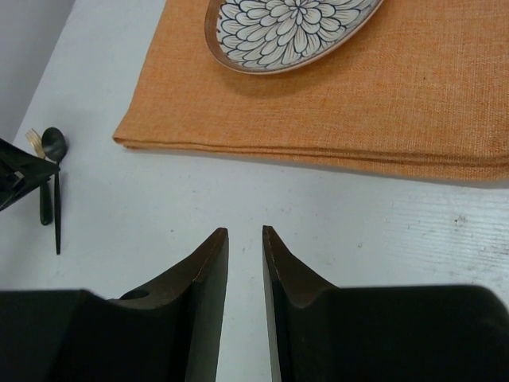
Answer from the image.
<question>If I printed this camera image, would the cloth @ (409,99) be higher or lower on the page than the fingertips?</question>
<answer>Higher.</answer>
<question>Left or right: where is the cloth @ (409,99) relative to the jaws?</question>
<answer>Right.</answer>
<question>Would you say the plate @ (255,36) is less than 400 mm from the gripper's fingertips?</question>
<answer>Yep.</answer>
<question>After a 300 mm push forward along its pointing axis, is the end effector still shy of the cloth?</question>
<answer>Nope.</answer>
